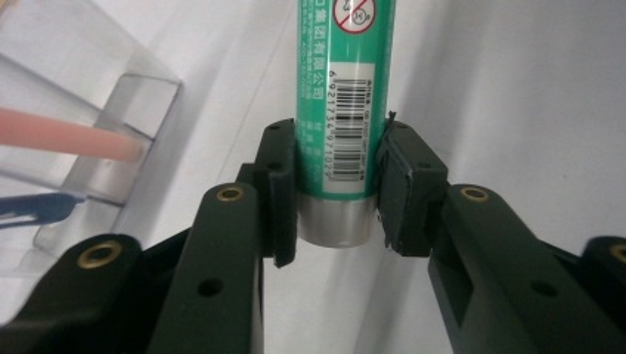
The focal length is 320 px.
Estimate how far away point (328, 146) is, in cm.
9.4
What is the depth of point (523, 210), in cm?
12.3
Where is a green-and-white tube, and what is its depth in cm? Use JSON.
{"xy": [344, 25], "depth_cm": 8.3}
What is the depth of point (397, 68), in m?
0.159
